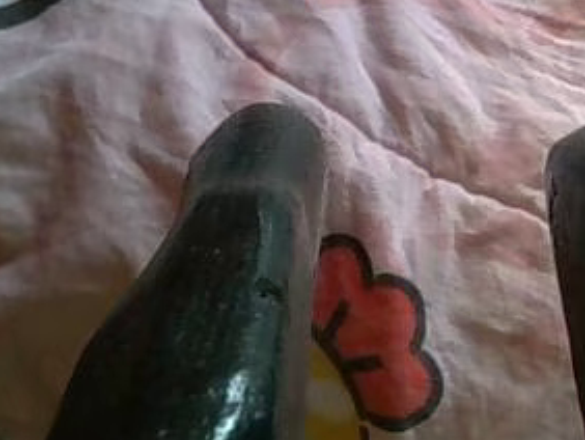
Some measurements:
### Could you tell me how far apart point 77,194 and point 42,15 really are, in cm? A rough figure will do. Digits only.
6

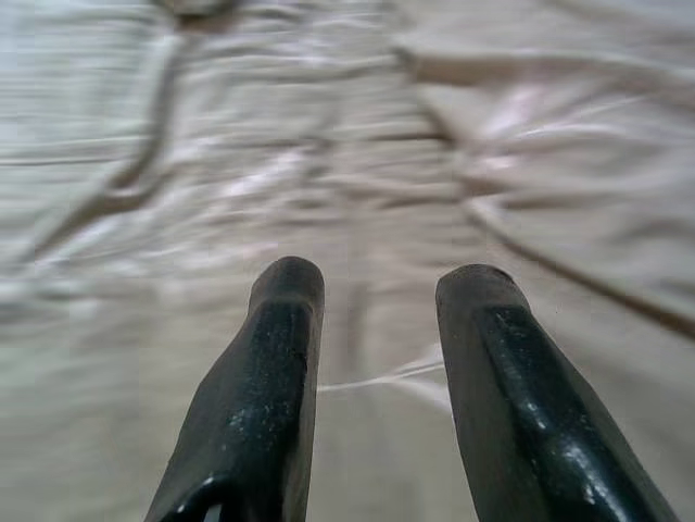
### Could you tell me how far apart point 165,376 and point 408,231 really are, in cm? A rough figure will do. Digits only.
19

